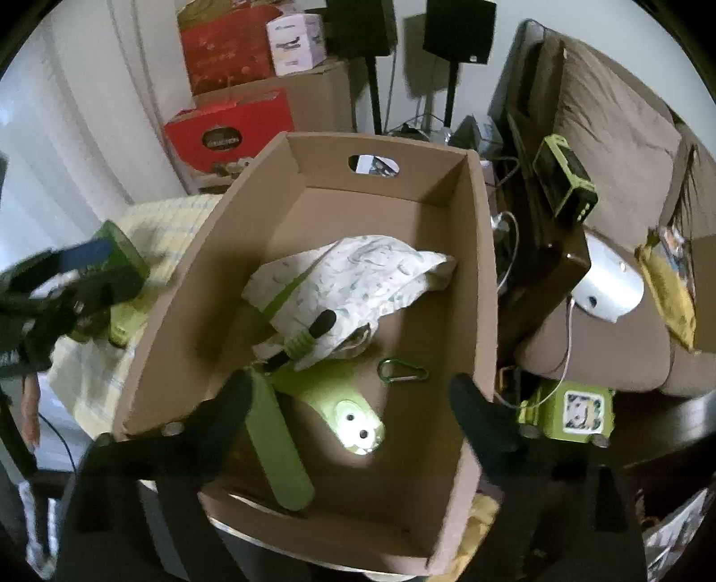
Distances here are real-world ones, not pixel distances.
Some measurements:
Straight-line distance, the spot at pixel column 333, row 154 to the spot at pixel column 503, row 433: 321 mm.
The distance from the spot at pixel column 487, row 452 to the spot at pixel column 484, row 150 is 807 mm.
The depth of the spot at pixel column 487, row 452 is 67 mm.
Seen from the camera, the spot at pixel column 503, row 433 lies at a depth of 66 mm.
